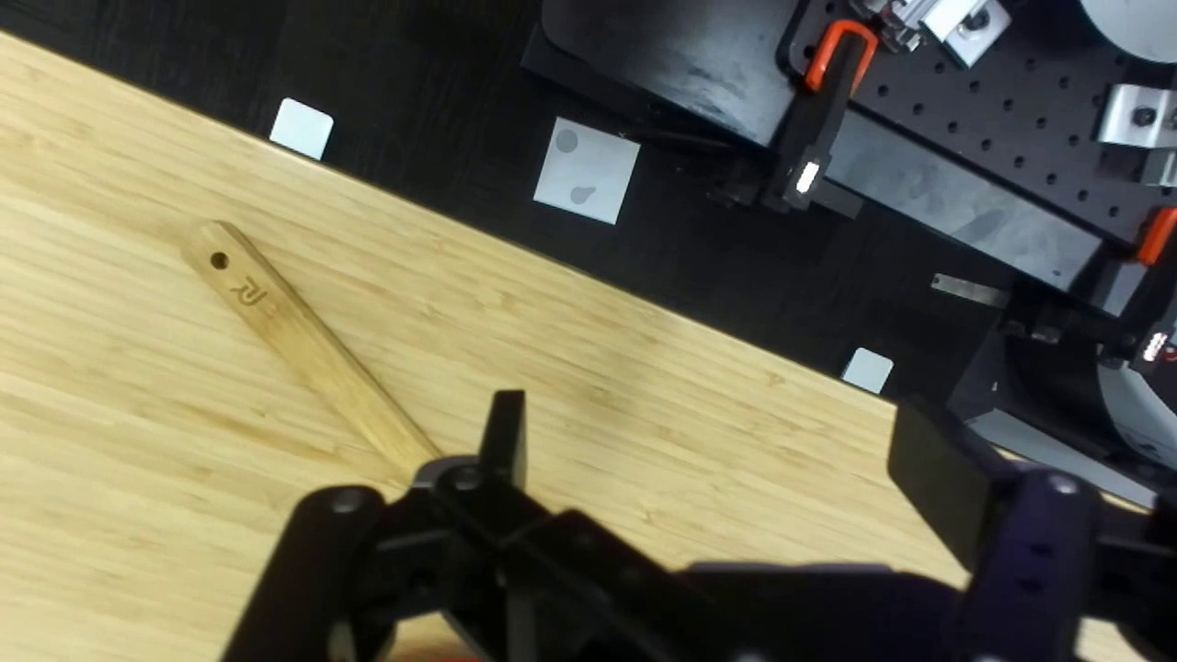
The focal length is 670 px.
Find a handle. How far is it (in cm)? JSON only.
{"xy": [317, 354], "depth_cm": 31.1}
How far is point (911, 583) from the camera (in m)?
0.094
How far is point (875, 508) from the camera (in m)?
0.374
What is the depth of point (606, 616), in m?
0.080
